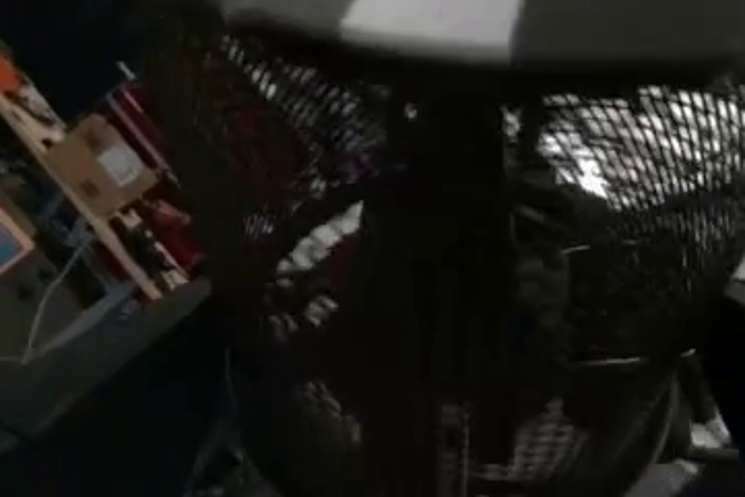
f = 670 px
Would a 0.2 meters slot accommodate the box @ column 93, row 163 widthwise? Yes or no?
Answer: no
